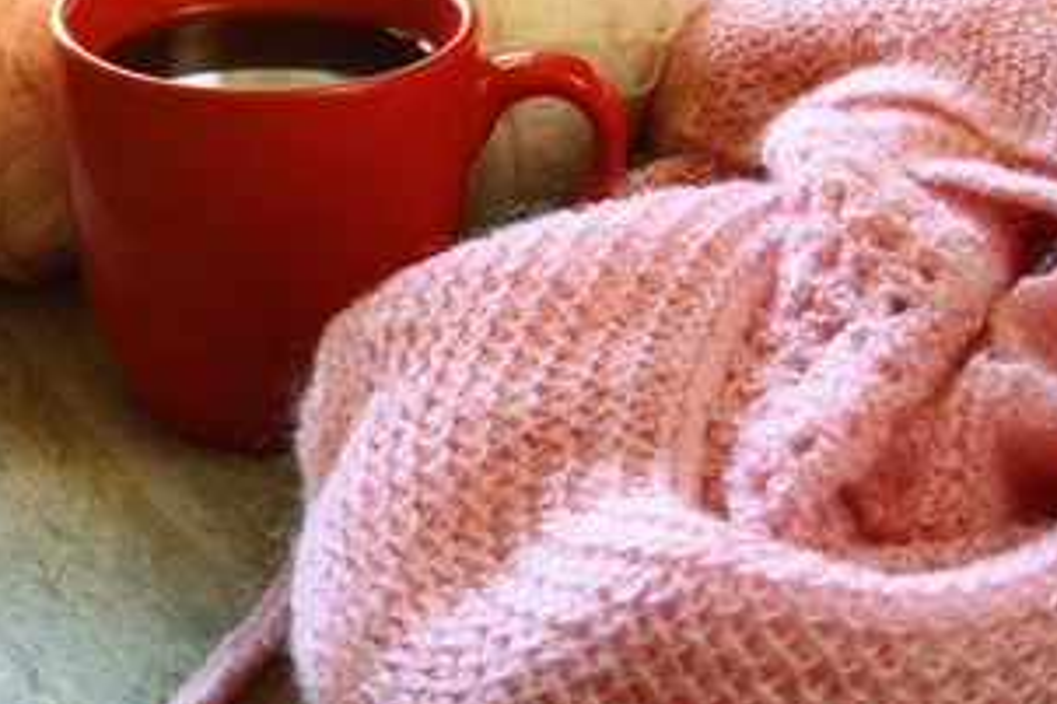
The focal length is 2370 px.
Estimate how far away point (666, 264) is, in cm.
43.1
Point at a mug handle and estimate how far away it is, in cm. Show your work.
Position in the image: (572, 89)
Edges: (488, 57), (624, 159)
Size in the image = √((624 − 488)² + (159 − 57)²) = 170 px
True size ≈ 3.4 cm
Depth = focal length × true size / size in the image = 2370 × 3.4 / 170 = 47.4 cm
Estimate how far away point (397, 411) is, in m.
0.420
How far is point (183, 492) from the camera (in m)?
0.479
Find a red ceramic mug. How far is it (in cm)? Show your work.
Position in the image: (271, 169)
Edges: (96, 316), (467, 1)
Size in the image = √((467 − 96)² + (316 − 1)²) = 487 px
True size ≈ 9.5 cm
Depth = focal length × true size / size in the image = 2370 × 9.5 / 487 = 46.2 cm
